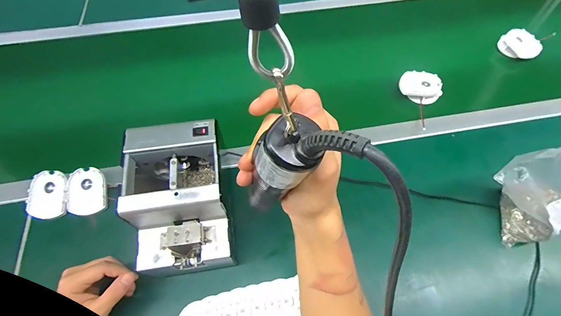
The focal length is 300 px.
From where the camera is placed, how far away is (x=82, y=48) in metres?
0.72

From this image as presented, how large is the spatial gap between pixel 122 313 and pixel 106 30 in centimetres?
67.3

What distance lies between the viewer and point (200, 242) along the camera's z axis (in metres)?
0.39

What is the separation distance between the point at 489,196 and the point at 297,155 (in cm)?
50.2

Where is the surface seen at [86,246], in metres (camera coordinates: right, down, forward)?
(-0.316, 0.145, 0.486)

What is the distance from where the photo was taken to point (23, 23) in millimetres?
1002

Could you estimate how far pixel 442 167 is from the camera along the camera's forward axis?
0.56 metres

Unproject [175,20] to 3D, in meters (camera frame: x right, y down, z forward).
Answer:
(-0.278, -0.364, 0.789)

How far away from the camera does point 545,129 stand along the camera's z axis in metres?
0.61

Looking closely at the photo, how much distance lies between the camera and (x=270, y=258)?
478 millimetres

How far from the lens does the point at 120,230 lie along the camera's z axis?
1.621 feet

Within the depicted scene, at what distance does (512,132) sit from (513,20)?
29.15 inches

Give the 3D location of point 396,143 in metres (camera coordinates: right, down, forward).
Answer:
(0.226, -0.028, 0.580)

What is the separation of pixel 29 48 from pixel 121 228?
23.09 inches

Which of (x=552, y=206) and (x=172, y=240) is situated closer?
(x=172, y=240)

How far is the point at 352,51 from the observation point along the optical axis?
2.514ft

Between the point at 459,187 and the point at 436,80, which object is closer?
the point at 459,187

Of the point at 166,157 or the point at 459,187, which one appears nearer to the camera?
the point at 166,157

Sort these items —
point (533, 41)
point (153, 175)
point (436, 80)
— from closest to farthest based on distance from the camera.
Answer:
1. point (153, 175)
2. point (436, 80)
3. point (533, 41)

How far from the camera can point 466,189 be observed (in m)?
0.53

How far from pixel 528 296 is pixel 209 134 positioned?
0.53m

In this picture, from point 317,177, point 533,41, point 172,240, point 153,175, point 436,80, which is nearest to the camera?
point 317,177

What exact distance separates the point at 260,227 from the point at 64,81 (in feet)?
2.03
